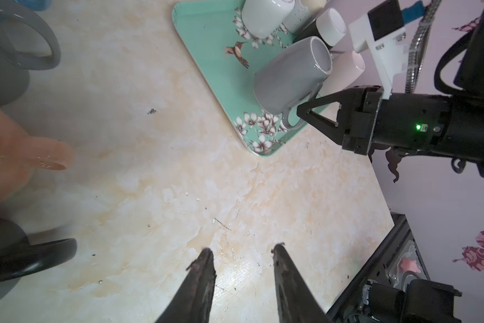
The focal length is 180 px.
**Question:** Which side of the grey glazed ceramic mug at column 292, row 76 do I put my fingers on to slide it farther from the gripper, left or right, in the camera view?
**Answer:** Left.

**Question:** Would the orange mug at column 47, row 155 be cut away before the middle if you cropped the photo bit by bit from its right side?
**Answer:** No.

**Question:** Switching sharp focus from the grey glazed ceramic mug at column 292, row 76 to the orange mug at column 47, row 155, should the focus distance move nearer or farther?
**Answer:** Nearer.

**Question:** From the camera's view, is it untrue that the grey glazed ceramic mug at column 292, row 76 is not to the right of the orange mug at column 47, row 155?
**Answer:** Yes.

